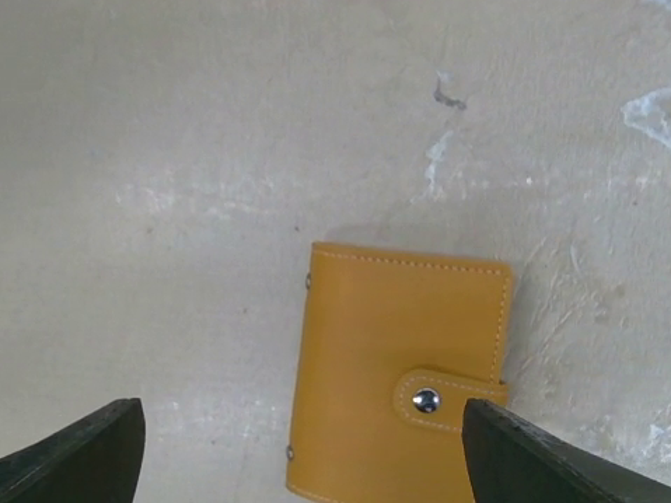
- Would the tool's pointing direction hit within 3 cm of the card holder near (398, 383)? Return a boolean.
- False
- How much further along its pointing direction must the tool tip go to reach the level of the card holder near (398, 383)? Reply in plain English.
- About 5.4 cm, forward only.
